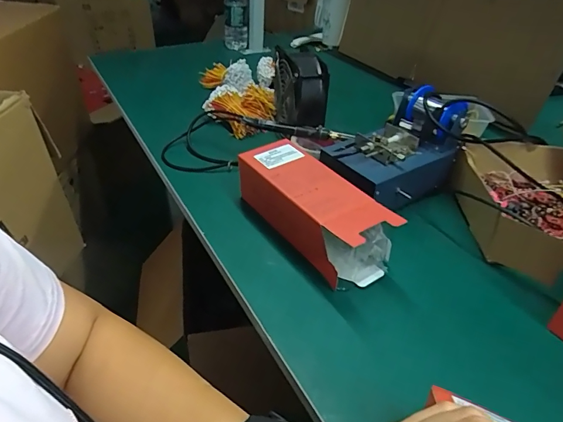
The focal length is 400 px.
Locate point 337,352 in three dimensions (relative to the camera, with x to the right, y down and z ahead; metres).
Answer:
(0.058, 0.146, 0.415)

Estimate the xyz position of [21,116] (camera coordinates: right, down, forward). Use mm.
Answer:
(-505, -185, 775)

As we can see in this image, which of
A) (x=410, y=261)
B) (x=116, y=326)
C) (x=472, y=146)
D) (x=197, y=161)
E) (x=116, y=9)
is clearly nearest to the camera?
(x=116, y=326)

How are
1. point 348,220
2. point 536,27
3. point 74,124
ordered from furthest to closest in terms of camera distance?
point 74,124 → point 536,27 → point 348,220

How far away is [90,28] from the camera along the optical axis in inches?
74.56

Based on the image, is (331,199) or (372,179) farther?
(372,179)

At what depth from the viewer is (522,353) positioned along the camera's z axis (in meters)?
0.41

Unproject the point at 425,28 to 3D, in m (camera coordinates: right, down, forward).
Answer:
(0.443, -0.561, 1.236)

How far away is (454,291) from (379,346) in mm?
121

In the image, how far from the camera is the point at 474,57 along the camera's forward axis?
4.124 feet

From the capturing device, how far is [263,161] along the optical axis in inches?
21.77

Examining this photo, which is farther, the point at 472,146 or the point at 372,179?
the point at 472,146

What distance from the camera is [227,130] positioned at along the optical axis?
0.79 metres

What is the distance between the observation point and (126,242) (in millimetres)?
1519

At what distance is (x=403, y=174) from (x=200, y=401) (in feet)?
1.28

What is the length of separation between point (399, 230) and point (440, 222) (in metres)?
0.07

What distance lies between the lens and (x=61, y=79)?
125.3 cm

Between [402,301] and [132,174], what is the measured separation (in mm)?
1284

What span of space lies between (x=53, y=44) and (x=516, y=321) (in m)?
1.38

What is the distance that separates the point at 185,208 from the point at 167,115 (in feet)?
1.12

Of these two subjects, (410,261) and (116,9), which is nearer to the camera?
(410,261)

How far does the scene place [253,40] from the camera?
3.789 feet

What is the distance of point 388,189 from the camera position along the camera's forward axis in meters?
0.55
